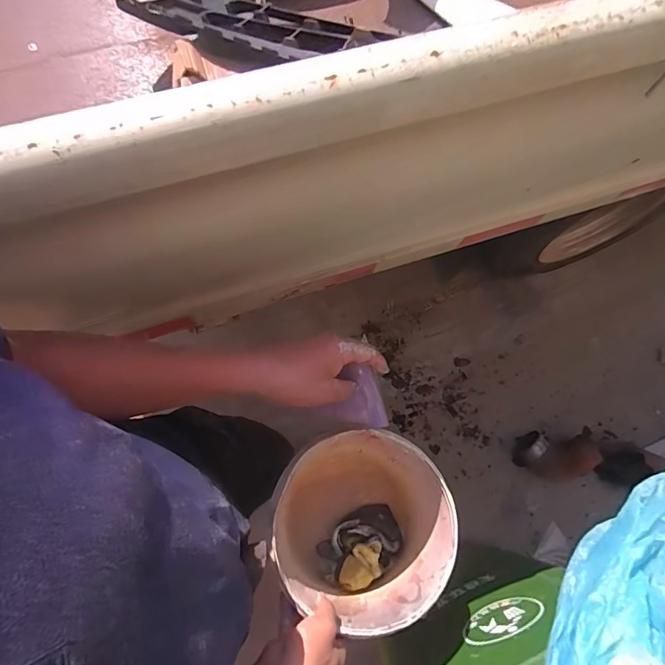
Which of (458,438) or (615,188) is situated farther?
(458,438)

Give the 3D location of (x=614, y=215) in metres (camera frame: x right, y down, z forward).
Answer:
(0.953, -0.396, 1.444)

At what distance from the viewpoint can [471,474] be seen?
144.7 cm

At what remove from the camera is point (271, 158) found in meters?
0.359

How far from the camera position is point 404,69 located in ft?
1.102

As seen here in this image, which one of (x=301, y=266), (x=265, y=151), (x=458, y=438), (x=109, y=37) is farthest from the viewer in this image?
(x=458, y=438)

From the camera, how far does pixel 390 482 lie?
0.844m

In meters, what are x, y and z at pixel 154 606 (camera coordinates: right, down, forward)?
(-0.108, 0.166, 0.259)

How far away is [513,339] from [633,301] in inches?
18.99

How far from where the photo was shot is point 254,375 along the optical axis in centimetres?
47.4

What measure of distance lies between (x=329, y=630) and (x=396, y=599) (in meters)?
0.164

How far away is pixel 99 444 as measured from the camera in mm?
266

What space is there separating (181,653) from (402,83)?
43.6 cm

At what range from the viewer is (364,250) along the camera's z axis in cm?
62.6

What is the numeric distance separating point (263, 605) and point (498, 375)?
1.101 metres

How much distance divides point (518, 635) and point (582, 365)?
1.138m

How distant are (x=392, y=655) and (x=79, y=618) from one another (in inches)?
57.07

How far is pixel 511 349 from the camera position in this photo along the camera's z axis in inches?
61.74

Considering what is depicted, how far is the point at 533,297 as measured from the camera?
1599 millimetres

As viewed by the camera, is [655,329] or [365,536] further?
[655,329]

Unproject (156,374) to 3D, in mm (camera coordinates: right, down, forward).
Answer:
(-183, 44, 444)

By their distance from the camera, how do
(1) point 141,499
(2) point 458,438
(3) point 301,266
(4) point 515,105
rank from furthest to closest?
(2) point 458,438
(3) point 301,266
(4) point 515,105
(1) point 141,499

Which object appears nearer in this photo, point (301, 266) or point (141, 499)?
point (141, 499)
